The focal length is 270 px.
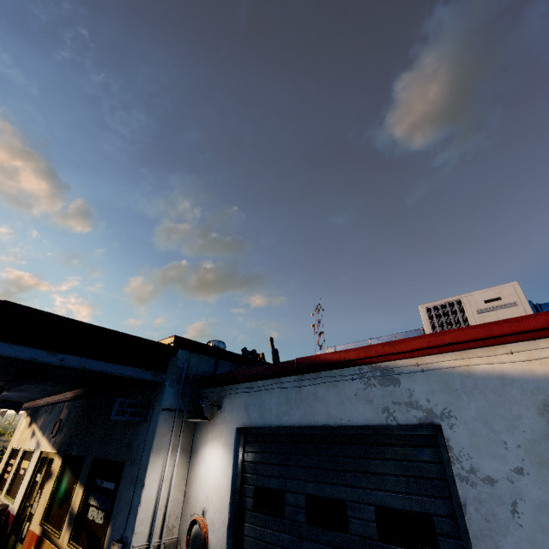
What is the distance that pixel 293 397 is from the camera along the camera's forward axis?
4.73m

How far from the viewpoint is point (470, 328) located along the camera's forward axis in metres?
3.36

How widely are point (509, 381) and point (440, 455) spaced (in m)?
1.18

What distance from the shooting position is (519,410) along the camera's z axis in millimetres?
2861

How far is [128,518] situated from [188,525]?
3.55ft

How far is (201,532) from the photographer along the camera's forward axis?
16.0ft

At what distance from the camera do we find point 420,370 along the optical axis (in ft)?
11.8

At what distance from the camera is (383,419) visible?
3670 millimetres

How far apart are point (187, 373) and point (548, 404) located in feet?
20.0

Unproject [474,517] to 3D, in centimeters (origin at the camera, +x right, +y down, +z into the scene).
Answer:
(202, 245, 276)

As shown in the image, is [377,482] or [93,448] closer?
[377,482]

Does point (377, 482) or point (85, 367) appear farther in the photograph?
point (85, 367)

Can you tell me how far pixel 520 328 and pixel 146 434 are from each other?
6.53 meters

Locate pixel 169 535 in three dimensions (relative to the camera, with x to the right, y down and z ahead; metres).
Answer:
(-1.95, 4.84, 5.09)

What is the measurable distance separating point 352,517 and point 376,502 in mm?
413

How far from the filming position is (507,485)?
2.71 m

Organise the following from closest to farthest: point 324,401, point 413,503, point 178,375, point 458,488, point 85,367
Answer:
point 458,488 < point 413,503 < point 324,401 < point 85,367 < point 178,375

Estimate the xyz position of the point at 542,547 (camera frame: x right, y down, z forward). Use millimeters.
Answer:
(2365, 2411, 2422)

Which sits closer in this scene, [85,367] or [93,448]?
[85,367]

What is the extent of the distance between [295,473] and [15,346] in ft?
16.0

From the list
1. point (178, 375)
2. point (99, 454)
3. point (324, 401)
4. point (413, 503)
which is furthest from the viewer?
point (99, 454)

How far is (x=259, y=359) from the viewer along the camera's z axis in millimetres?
8164

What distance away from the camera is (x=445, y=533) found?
2971 mm
